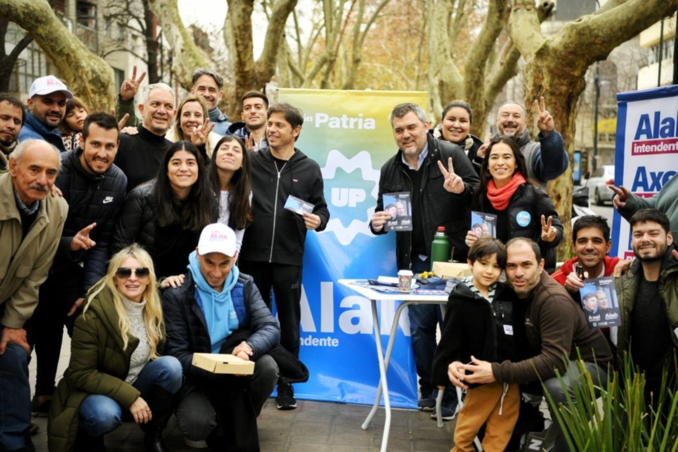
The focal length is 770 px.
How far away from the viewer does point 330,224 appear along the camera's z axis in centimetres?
627

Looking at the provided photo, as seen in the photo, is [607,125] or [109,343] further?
[607,125]

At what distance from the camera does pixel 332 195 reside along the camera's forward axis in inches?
249

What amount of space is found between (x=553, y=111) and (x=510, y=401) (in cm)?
698

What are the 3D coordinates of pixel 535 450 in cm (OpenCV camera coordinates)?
(121, 138, 473)

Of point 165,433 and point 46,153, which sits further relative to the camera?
point 165,433

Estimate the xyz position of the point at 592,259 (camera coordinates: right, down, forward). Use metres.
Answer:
(1.58, 0.21, 4.81)

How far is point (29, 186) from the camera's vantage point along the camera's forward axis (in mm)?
4301

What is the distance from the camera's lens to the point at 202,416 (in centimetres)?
454

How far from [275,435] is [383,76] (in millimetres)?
36727

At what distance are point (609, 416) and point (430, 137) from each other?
118 inches

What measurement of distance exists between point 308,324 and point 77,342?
2.20 metres

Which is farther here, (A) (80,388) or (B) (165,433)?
(B) (165,433)

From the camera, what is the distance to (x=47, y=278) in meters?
4.80

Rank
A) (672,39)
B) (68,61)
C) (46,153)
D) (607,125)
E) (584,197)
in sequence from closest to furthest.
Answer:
1. (46,153)
2. (68,61)
3. (584,197)
4. (672,39)
5. (607,125)

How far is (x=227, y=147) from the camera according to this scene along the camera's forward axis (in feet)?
17.5

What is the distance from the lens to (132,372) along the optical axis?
15.1 feet

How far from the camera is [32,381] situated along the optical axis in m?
6.25

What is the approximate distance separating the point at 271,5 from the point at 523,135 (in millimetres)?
17392

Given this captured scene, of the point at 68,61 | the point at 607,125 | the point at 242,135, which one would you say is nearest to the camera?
the point at 242,135

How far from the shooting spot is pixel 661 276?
174 inches

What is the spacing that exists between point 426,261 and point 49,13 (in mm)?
6913

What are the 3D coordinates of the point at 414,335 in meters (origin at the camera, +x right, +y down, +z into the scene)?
(0.58, 0.84, 5.90)
